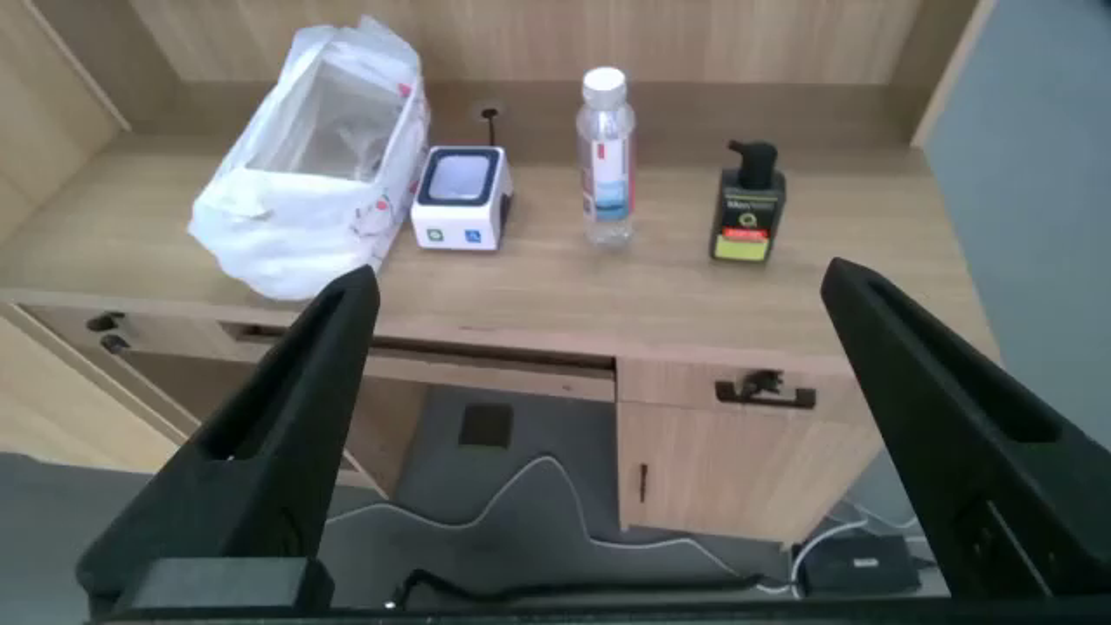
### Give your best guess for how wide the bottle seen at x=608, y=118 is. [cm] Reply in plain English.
The breadth of the bottle seen at x=608, y=118 is about 5.1 cm.

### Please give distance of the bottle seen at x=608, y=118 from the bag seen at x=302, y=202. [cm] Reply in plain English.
The estimated distance from the bag seen at x=302, y=202 to the bottle seen at x=608, y=118 is 31.0 cm.

